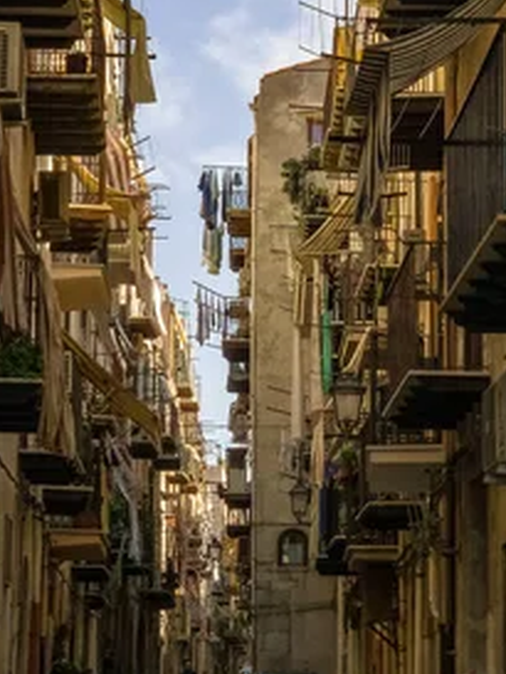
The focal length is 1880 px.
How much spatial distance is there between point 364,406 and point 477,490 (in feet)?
26.0

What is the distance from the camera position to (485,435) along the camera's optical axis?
1325cm

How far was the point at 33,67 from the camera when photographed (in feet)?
74.1

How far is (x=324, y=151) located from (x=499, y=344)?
28.0 feet

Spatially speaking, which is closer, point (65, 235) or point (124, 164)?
point (65, 235)

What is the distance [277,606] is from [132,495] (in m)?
5.64

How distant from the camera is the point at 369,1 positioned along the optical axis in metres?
28.4

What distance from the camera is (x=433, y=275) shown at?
66.0 ft

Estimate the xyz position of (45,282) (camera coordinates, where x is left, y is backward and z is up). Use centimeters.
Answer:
(210, -1903, 55)

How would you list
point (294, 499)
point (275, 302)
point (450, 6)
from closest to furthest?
point (450, 6), point (294, 499), point (275, 302)

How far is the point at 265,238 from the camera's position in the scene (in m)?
62.6

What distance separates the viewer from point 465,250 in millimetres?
13496

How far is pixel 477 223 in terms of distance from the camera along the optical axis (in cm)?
1297

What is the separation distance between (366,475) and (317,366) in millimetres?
33123

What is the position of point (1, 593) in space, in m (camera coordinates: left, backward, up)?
(2.78, -20.53, -2.83)

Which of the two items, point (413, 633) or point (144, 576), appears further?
point (144, 576)

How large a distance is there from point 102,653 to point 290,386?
14.0m

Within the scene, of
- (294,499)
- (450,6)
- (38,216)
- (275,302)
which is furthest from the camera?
(275,302)

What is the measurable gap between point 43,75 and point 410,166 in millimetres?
4175

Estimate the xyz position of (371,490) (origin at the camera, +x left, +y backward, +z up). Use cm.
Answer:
(-150, -2381, -194)

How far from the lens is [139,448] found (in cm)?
5472

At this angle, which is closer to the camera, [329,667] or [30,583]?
[30,583]

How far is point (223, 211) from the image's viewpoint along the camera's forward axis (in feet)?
257
